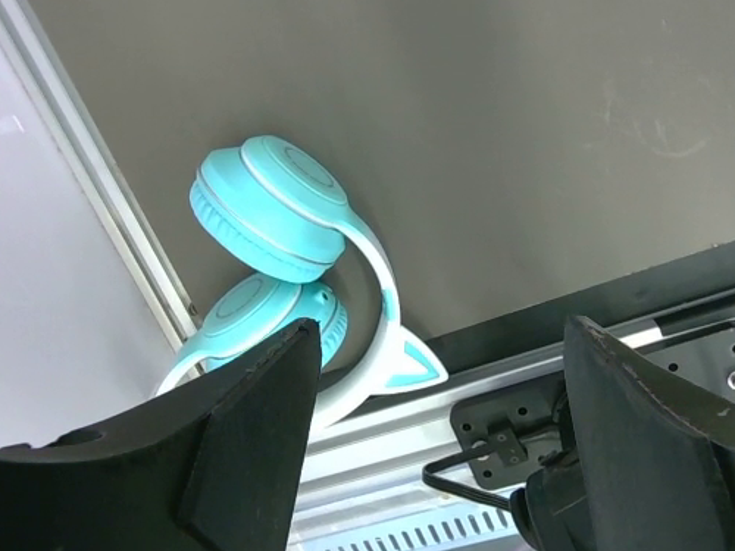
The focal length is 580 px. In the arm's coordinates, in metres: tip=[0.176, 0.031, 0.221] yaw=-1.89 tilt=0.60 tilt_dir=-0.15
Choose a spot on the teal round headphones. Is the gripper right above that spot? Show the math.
Teal round headphones: pixel (272, 206)
Where the gripper would land: (482, 194)
Offset right in the picture: about -0.101 m
Offset up in the picture: about 0.006 m (measured parallel to the ground, though from here the point appears below the landing spot)
Picture right, in the arm's axes = (cos(yaw), sin(yaw)) = (cos(-1.89), sin(-1.89)) = (-0.314, -0.949)
Picture up, in the arm's axes = (-sin(yaw), cos(yaw)) = (0.949, -0.314)
Move = offset right * picture right + offset up * picture up = -0.101 * (-0.314, -0.949) + 0.006 * (0.949, -0.314) = (0.037, 0.094) m
New position = tip + move = (0.176, 0.031) + (0.037, 0.094) = (0.213, 0.125) m
Length of the move = sqrt(0.037^2 + 0.094^2) = 0.101 m
Lined up (within 0.02 m)? 0.101 >= 0.02, so no
